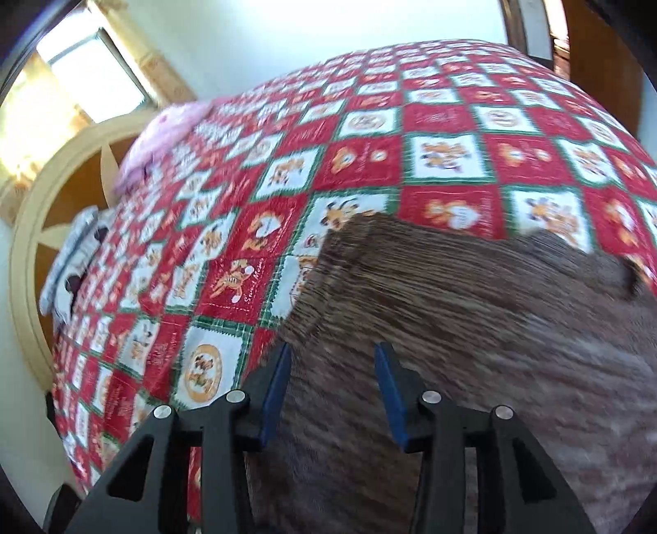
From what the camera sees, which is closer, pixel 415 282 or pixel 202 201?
pixel 415 282

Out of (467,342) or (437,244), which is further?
(437,244)

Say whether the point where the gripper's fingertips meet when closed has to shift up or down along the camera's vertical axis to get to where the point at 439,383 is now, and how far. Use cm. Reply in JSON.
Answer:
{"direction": "down", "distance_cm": 2.0}

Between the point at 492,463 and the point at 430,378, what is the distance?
0.262 ft

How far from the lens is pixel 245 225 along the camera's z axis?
27.6 centimetres

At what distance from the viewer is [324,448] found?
129 millimetres

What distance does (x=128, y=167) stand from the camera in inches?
33.50

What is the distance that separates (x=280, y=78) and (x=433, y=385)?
1.277 m

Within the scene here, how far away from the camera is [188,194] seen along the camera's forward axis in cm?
43.7

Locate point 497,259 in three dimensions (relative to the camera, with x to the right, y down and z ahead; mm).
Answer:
(109, -16, 140)

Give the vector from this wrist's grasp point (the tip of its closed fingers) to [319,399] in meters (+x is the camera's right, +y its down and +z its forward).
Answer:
(-0.008, 0.033, 0.012)

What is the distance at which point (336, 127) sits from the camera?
0.315 metres

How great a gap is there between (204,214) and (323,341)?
0.315 meters

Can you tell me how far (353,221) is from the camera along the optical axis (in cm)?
19.0

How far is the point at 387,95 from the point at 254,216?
1.027ft

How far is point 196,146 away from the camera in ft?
2.201

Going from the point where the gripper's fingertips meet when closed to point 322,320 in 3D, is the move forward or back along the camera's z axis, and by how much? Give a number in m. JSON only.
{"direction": "forward", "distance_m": 0.033}

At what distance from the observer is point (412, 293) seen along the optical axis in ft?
0.509

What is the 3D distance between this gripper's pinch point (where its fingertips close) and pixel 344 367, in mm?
22

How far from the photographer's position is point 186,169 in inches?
21.16

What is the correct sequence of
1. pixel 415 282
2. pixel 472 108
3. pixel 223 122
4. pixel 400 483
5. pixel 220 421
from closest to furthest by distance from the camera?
pixel 220 421 < pixel 400 483 < pixel 415 282 < pixel 472 108 < pixel 223 122

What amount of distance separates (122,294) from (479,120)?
0.631 m

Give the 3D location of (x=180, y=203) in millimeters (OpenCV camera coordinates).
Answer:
(-308, -163, 431)

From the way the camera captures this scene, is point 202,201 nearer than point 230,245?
No

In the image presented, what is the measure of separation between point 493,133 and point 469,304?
0.762 ft

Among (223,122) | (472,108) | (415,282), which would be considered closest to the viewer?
(415,282)

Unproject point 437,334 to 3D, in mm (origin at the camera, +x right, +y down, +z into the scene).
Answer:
(63, 30, 138)
